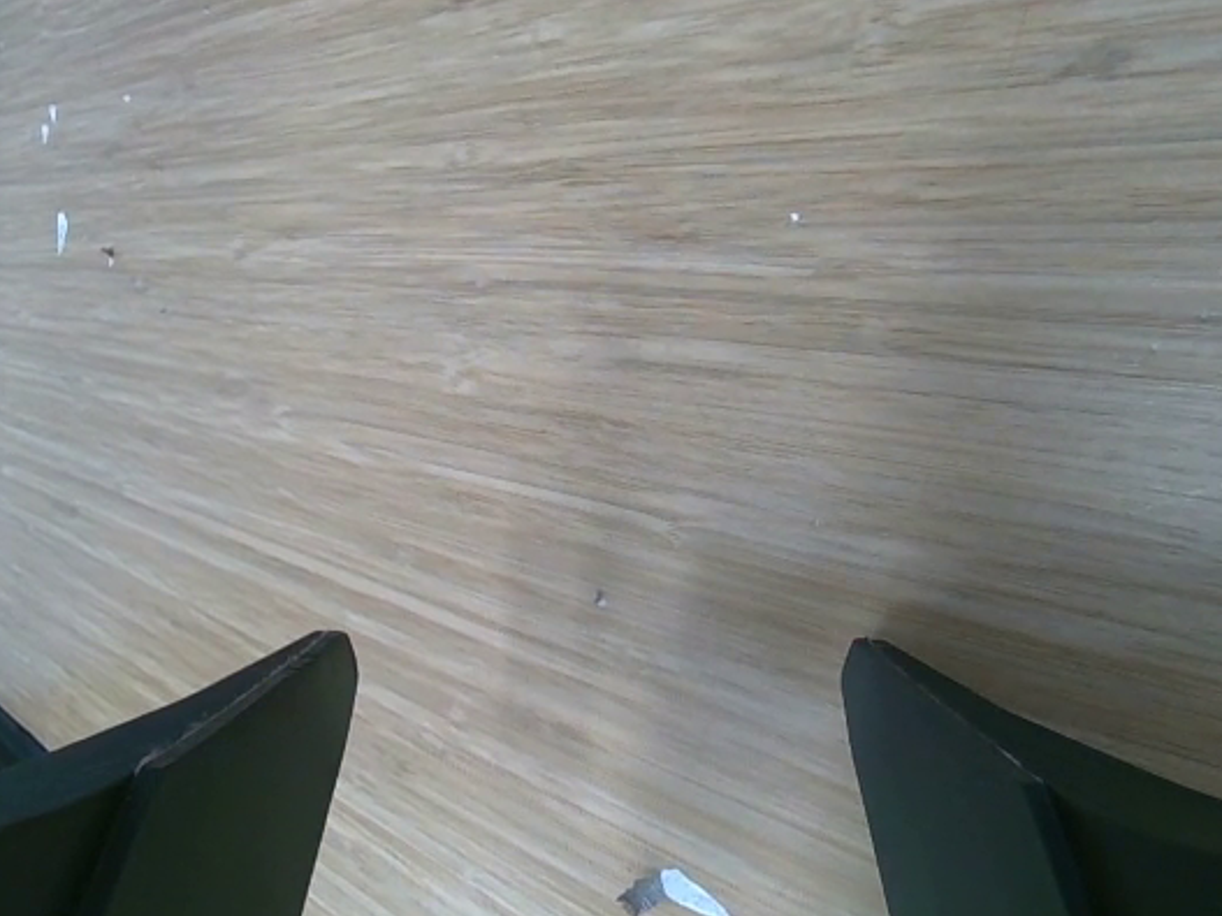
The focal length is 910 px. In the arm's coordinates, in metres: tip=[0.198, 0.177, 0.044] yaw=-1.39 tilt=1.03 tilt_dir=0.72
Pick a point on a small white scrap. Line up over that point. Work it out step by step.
Small white scrap: pixel (680, 889)
Going straight down, the gripper lands at: (704, 642)
Gap right in the image ≈ -0.006 m
Gap up in the image ≈ -0.051 m
Image right, in the arm's axes = (cos(yaw), sin(yaw)) = (cos(-1.39), sin(-1.39)) = (0.180, -0.984)
Image up, in the arm's axes = (-sin(yaw), cos(yaw)) = (0.984, 0.180)
Move = gap right · image right + gap up · image up = -0.006 · (0.180, -0.984) + (-0.051) · (0.984, 0.180) = (-0.051, -0.003) m
Target = tip + move = (0.198, 0.177) + (-0.051, -0.003) = (0.147, 0.174) m
Length of the move = √((-0.051)² + (-0.003)²) = 0.051 m
Lined up before moving (within 0.02 m)? 0.051 ≥ 0.02, so no
